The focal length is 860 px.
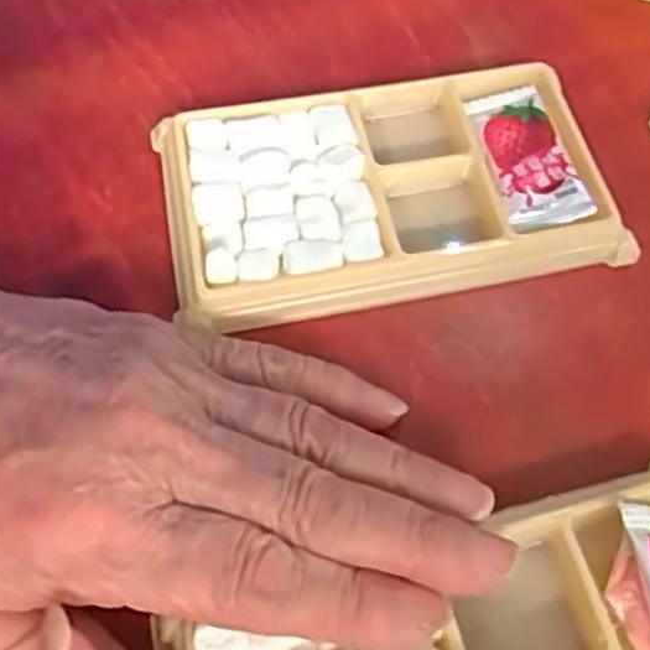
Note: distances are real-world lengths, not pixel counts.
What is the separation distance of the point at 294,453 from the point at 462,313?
7.6 centimetres

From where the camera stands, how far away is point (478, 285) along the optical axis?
256 mm

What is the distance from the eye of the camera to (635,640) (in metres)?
0.206

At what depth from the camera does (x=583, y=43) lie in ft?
1.003

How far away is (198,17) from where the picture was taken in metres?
0.310

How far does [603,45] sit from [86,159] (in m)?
0.188

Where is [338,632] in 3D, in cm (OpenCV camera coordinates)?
(0.3, 6.4, 19.2)

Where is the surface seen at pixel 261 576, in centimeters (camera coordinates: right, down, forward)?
(-1.3, 5.1, 18.6)

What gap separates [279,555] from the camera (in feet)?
0.622

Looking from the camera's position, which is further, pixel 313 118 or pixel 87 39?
pixel 87 39

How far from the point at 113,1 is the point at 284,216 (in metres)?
0.124

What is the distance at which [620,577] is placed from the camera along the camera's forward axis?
213 mm

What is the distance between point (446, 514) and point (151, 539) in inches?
2.62

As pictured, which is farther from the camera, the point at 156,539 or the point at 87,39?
the point at 87,39

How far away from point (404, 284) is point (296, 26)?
120 millimetres

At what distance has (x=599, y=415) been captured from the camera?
0.780 feet

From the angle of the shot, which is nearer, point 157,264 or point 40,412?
point 40,412

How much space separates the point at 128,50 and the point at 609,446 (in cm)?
20.8

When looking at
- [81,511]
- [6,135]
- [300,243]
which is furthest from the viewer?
[6,135]

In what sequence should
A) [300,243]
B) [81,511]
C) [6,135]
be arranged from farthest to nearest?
1. [6,135]
2. [300,243]
3. [81,511]

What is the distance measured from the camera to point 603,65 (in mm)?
300

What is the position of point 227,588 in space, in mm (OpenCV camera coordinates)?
(-19, 52, 183)

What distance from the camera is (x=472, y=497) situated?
0.210m
